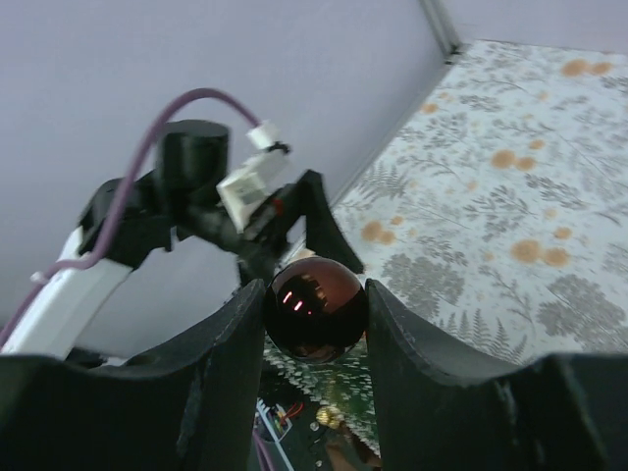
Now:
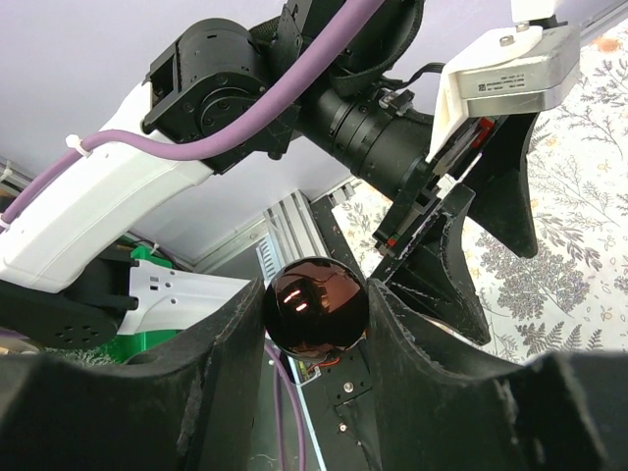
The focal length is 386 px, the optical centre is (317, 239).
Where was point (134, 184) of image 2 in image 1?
[84, 294]
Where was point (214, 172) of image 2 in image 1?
[133, 269]
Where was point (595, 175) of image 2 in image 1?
[446, 198]
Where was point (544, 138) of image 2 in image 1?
[407, 183]
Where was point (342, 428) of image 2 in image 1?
[319, 464]
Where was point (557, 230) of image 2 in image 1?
[433, 245]
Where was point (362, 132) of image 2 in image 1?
[217, 221]
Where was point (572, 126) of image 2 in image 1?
[423, 168]
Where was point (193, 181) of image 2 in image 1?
[121, 279]
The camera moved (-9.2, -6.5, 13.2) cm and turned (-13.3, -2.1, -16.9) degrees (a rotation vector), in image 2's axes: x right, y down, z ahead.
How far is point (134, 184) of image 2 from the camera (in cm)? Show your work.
Match in image 1: (84, 294)
Lens distortion: small
Corrected for the turn = (84, 294) rotated by (13.3, 2.1, 16.9) degrees = (107, 137)
Parallax in y = 137 - 184 = -47 px
Pixels from centre = 137 - 239 = -102 px
Depth = (focal length * move down - pixels from centre * move ahead) / parallax = (386 * (-6.5) - (-102) * 13.2) / (-47) = (-2509 - (-1346.4)) / (-47) = -1162.6 / (-47) = 24.7 cm
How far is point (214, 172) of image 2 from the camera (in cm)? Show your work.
Match in image 1: (133, 269)
Lens distortion: small
Corrected for the turn = (133, 269) rotated by (13.3, 2.1, 16.9) degrees = (158, 127)
Parallax in x = 158 - 214 = -56 px
Pixels from centre = 158 - 317 = -159 px
Depth = (focal length * move right - pixels from centre * move ahead) / parallax = (386 * (-9.2) - (-159) * 13.2) / (-56) = (-3551.2 - (-2098.8)) / (-56) = -1452.4 / (-56) = 25.9 cm
